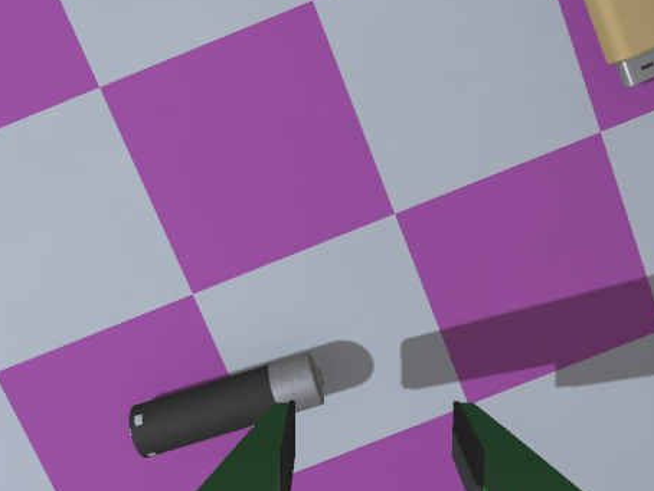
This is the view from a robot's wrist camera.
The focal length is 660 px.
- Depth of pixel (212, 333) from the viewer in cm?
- It's roughly 18.3 centimetres from the lens.
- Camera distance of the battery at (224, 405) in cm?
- It's about 17.2 centimetres away.
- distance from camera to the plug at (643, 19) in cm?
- It's 16.0 centimetres away.
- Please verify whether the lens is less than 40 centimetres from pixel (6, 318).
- yes
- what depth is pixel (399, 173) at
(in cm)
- 17.6 centimetres, roughly.
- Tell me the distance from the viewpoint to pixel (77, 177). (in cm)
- Maybe 17.5 centimetres.
